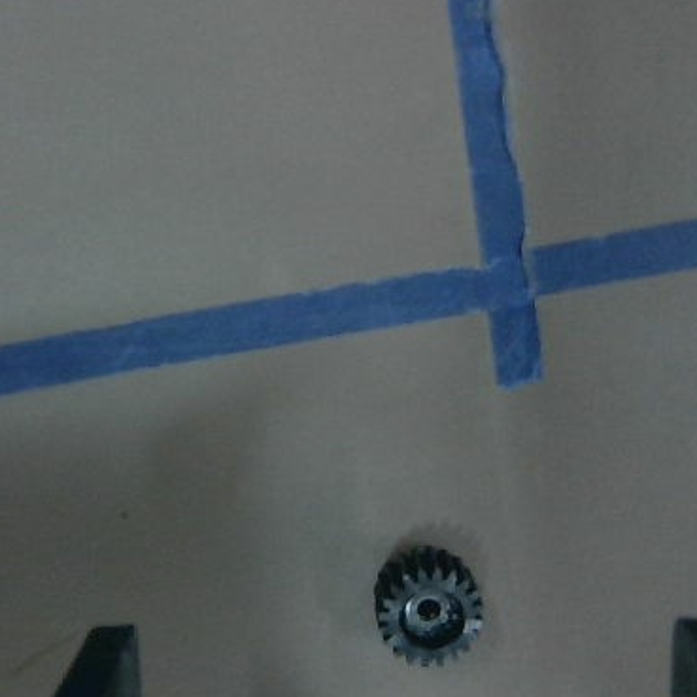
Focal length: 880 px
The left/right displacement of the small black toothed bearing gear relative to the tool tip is 0.7 centimeters to the right.
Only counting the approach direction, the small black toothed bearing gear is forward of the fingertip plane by 2.1 centimeters.
